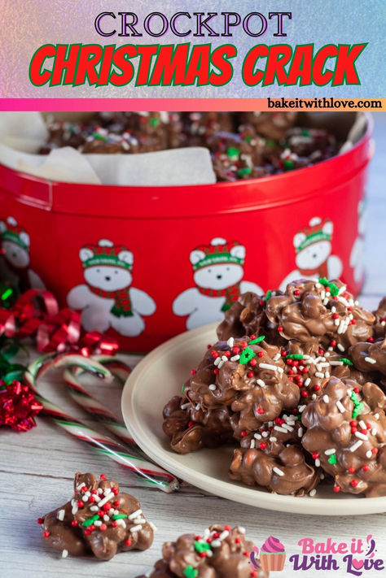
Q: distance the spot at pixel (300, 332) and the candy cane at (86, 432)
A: It comes to 132 mm.
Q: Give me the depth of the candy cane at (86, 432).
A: The camera is 658 mm from the candy cane at (86, 432).
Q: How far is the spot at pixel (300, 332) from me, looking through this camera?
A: Depth: 618 mm.
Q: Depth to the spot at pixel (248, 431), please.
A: The spot at pixel (248, 431) sits about 597 mm away.
